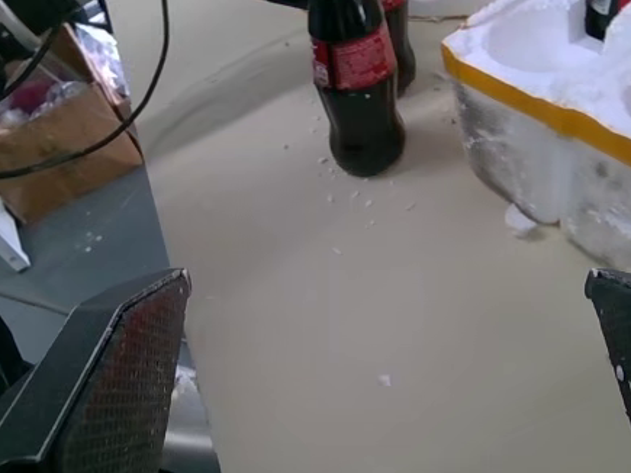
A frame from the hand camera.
Q: Estimate the true distance between the spot at pixel (509, 187) and the spot at pixel (594, 9).
[A] 12 cm
[B] 23 cm
[C] 6 cm
A: A
Q: Does the camera see the spot at pixel (594, 9) at a greater distance than the spot at pixel (419, 205)?
[A] No
[B] Yes
A: A
Q: In three-dimensional space, how far apart are the spot at pixel (419, 205) and the spot at pixel (154, 169)?
[A] 23 cm
[B] 96 cm
[C] 47 cm
[D] 196 cm
A: A
Q: Please report the distance between the lens and the spot at pixel (578, 18).
[A] 34 cm
[B] 119 cm
[C] 64 cm
[D] 18 cm
A: A
